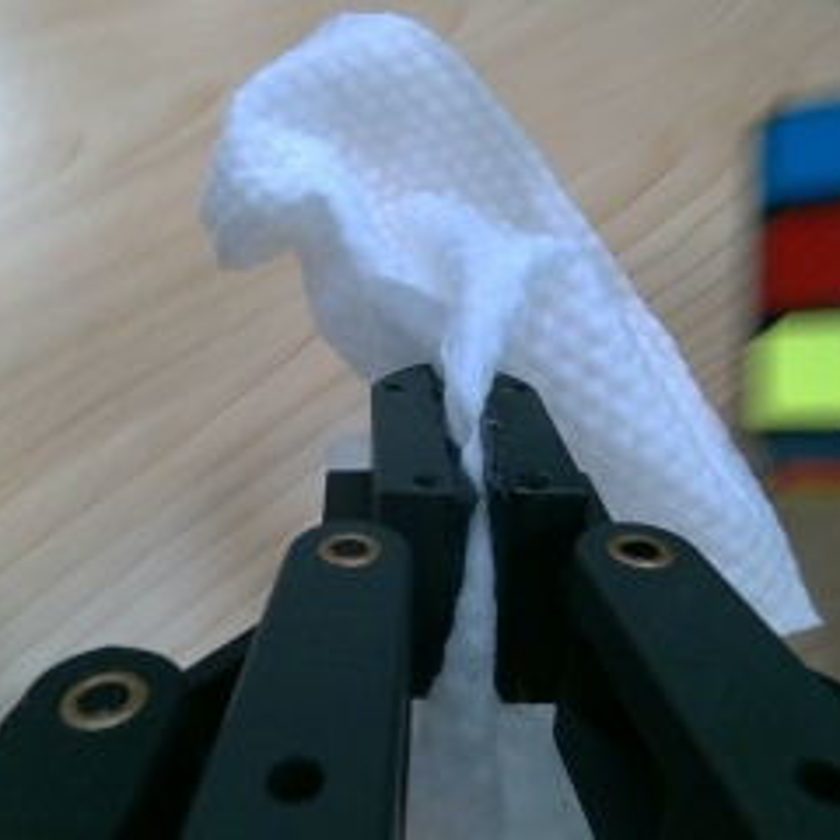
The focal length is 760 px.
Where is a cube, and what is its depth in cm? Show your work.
Pixel: (817, 362)
Endpoints: (817, 313), (817, 428)
Apparent size = 428 - 313 = 115 px
True size ~ 1.7 cm
Distance from the camera = focal length * true size / apparent size = 760 * 1.7 / 115 = 11.2 cm
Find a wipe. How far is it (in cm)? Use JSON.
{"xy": [383, 176], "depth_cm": 12.7}
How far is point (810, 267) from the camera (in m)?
0.110
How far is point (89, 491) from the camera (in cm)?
16.1
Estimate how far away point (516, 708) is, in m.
0.087
